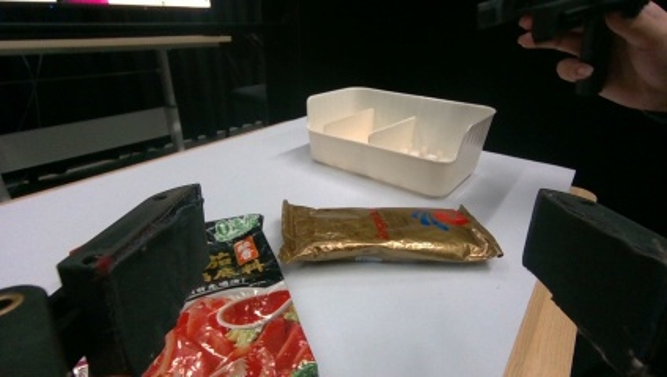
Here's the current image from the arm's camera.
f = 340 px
**I'd like the distance from the camera to the gold packet at <378, 233>.**
Approx. 30.3cm

**Determine whether the white divided tray at <408, 137> is located at a distance greater than 100cm from the camera.**
No

**I need to know: is the surface at <117, 117> nearer the camera than the surface at <140, 148> is?**
Yes

**Less than 90cm from the camera: is that where the surface at <77, 110> is?**
No

**Is the surface at <456, 124> nearer the camera than the surface at <529, 102>, or is it the reverse?**
The surface at <456, 124>

